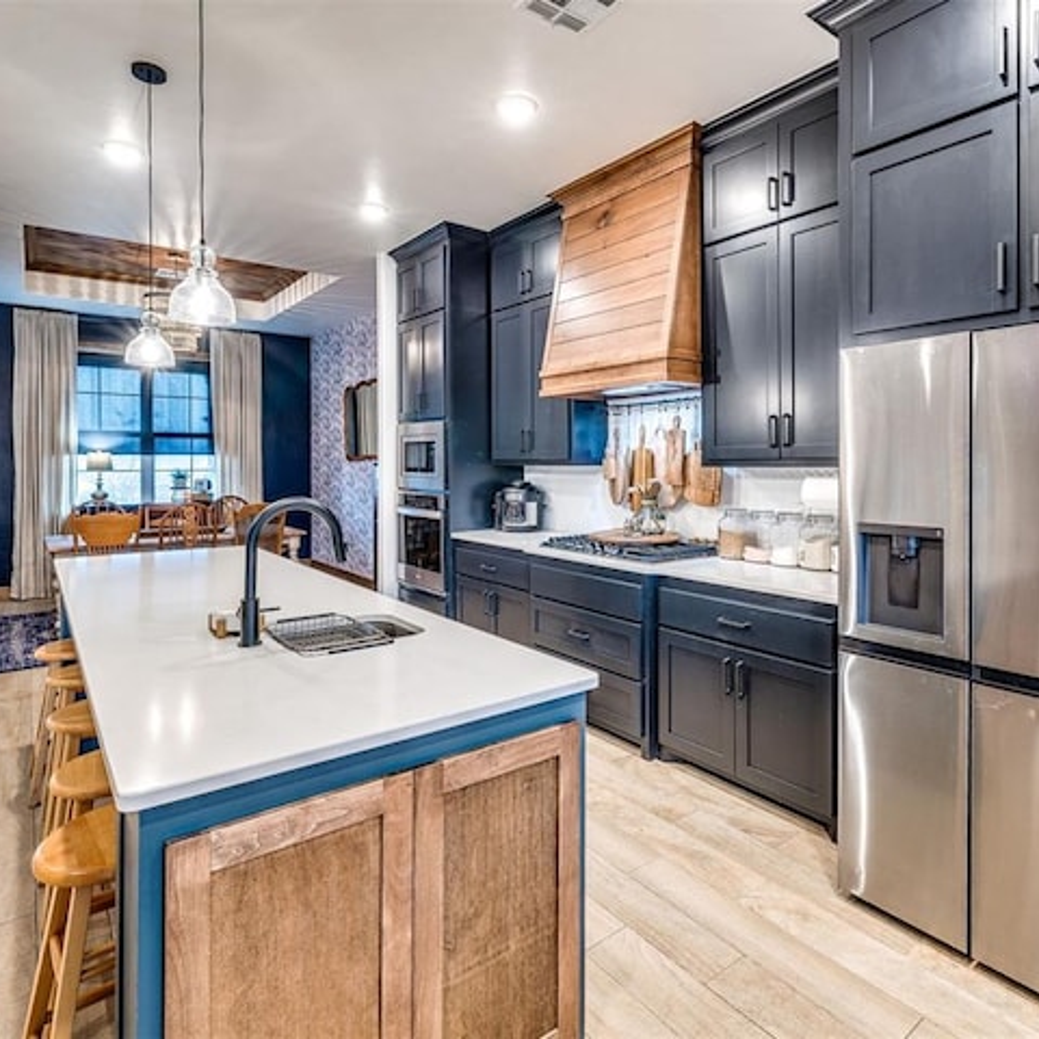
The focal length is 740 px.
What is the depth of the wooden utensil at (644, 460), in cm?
394.3
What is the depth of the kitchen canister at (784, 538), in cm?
331.1
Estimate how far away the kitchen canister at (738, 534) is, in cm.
350.4
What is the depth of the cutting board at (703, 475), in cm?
364.8
